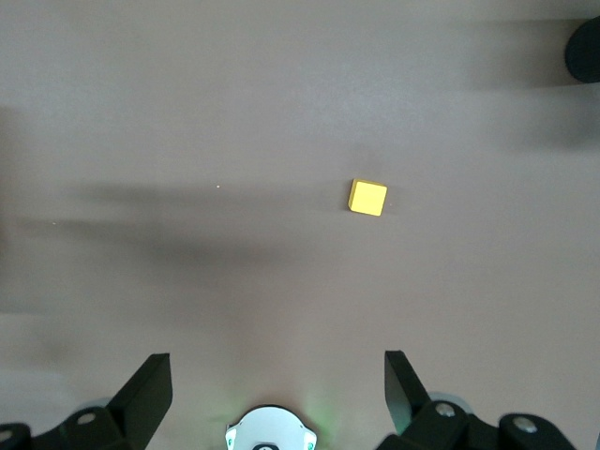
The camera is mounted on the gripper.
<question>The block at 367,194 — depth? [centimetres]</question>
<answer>About 58.8 cm</answer>
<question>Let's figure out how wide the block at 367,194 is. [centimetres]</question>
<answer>About 5.3 cm</answer>
